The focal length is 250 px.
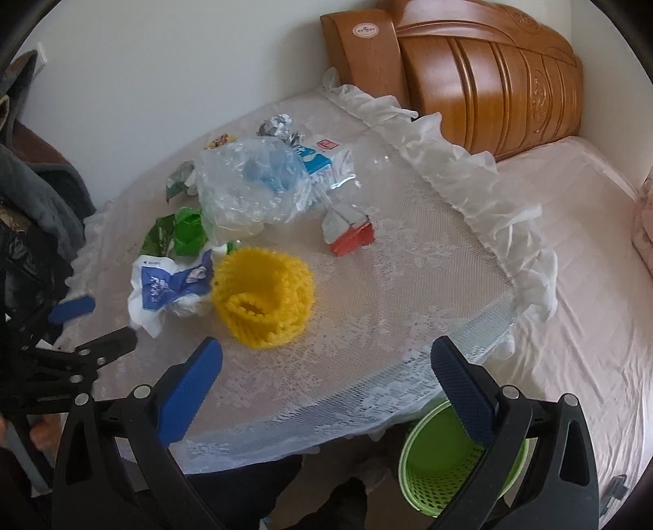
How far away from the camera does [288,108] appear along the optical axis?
1.482ft

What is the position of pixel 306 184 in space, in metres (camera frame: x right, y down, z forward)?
(-0.017, -0.077, 0.221)

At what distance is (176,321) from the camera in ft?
0.757

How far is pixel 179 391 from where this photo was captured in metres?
0.069

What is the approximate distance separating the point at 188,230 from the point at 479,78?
748mm

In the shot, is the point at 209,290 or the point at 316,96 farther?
the point at 316,96

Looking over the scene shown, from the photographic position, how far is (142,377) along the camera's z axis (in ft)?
0.663

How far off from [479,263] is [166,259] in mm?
294

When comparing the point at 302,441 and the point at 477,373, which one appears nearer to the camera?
the point at 477,373

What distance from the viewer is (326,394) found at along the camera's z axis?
171mm

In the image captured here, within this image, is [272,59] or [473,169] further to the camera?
[272,59]

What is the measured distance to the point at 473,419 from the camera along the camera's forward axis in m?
0.065

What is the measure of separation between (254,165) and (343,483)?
40.74 inches

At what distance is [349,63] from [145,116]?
467 millimetres

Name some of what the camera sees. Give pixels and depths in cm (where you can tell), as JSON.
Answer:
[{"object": "crumpled blue-and-white wrapper", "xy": [172, 287], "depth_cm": 20.0}, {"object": "wooden headboard", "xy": [490, 80]}, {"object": "clear plastic bag", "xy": [248, 183]}, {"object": "lace-covered table", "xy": [388, 326]}, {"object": "green mesh waste basket", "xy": [457, 464]}, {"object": "yellow foam net", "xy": [264, 303]}]

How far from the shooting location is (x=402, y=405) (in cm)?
17.7

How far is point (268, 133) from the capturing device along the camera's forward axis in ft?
1.003

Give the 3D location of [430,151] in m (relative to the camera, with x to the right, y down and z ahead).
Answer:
(0.133, -0.148, 0.275)
